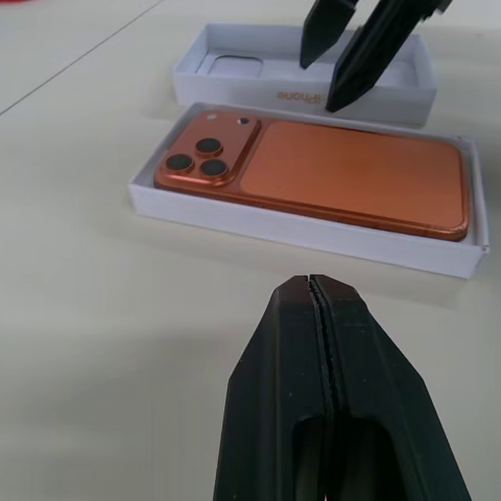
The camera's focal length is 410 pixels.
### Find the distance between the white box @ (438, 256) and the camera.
The white box @ (438, 256) sits about 18.8 cm away.

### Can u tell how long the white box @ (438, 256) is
Looks like 17.6 cm.

